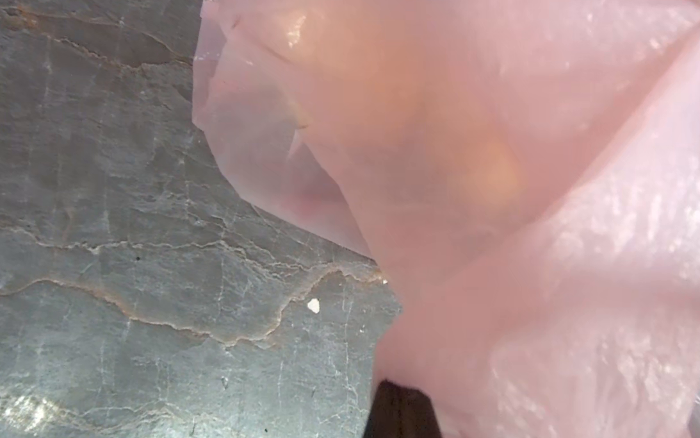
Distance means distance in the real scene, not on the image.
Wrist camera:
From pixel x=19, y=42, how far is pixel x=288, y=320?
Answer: 6.4 in
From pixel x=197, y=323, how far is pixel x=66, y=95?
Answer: 4.3 in
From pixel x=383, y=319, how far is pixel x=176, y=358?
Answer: 3.8 in
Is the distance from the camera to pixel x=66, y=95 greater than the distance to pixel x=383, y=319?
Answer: no
